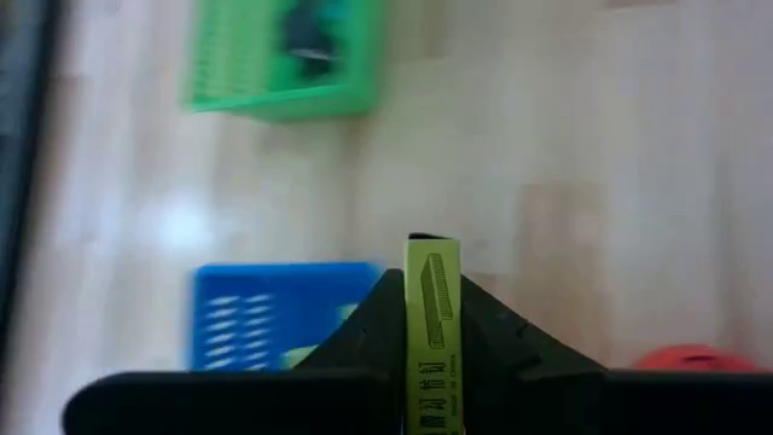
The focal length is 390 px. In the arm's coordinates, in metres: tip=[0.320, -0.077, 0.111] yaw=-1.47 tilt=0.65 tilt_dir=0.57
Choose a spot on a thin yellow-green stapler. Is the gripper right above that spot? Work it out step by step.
Thin yellow-green stapler: at (433, 328)
Spot straight below the gripper: (484, 299)
Offset right in the picture ≈ 0.007 m (as if seen from straight overhead; perspective puts the point's pixel left of the landing spot)
Offset up in the picture ≈ -0.010 m
Picture right, in the arm's axes = (cos(yaw), sin(yaw)) = (cos(-1.47), sin(-1.47)) = (0.101, -0.995)
Picture up, in the arm's axes = (-sin(yaw), cos(yaw)) = (0.995, 0.101)
Move = offset right × picture right + offset up × picture up = 0.007 × (0.101, -0.995) + (-0.010) × (0.995, 0.101) = (-0.009, -0.008) m
Target = tip + move = (0.320, -0.077) + (-0.009, -0.008) = (0.311, -0.085) m
Distance to move = √((-0.009)² + (-0.008)²) = 0.012 m
Lined up (within 0.02 m)? 0.012 < 0.02, so yes
